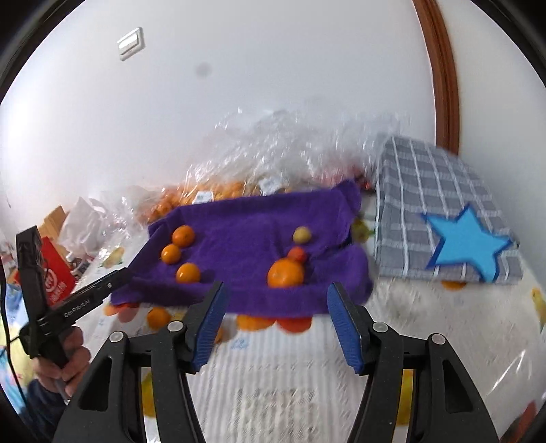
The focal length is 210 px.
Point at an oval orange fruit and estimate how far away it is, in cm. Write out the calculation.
Location: (285, 273)
Opposite edges: (268, 273), (304, 273)
Size in the image = 304 - 268 = 36 px
Physical size ≈ 3.9 cm
Depth = focal length * physical size / size in the image = 210 * 3.9 / 36 = 22.8 cm
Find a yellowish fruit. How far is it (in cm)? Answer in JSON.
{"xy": [302, 235], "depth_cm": 28.4}
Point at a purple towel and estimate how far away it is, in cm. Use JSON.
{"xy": [241, 235], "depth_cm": 33.9}
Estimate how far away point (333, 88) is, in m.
0.401
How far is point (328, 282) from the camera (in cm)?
22.5
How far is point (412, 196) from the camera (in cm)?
28.4
